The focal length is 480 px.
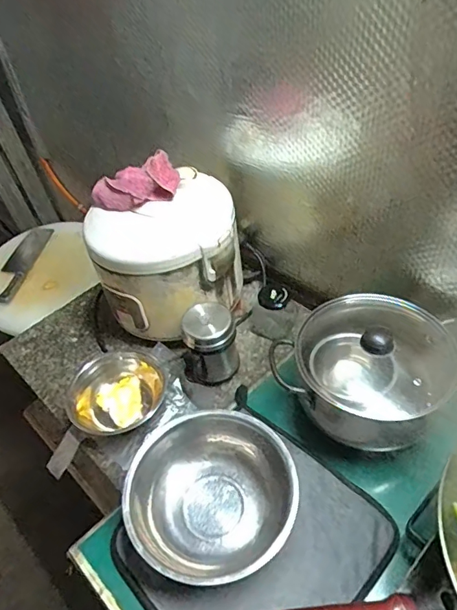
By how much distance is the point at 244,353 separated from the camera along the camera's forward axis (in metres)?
0.861

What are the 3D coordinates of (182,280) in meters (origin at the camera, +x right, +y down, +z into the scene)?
(-0.075, -0.039, 0.769)

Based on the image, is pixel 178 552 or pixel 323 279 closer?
pixel 178 552

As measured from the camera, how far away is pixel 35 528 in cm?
148.6

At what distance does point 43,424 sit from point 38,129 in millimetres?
861

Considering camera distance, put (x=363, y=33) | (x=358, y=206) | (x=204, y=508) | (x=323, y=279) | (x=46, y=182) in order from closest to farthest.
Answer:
(x=363, y=33), (x=204, y=508), (x=358, y=206), (x=323, y=279), (x=46, y=182)

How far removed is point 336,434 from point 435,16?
53.0 centimetres

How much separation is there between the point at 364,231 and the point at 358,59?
26.1 centimetres

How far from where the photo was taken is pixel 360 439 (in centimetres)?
67.8

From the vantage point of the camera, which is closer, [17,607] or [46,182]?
[17,607]

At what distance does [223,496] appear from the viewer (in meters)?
0.668

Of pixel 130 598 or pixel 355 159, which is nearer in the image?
pixel 130 598

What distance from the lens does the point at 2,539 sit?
1.501m

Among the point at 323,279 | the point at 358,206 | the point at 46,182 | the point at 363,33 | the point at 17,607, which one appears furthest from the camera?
the point at 46,182

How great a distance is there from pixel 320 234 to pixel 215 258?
21.3 centimetres

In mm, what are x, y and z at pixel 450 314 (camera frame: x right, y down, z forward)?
(332, 14, 714)

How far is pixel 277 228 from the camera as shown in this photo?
3.084 ft

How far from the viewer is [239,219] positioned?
0.974 m

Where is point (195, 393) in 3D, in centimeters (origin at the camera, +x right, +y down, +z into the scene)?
(-5.7, 15.1, 81.6)

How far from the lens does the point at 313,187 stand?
79.0 cm

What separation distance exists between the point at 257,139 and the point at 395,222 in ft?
0.909

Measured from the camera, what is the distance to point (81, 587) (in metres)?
1.350

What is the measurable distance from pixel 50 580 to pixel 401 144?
146.9 cm
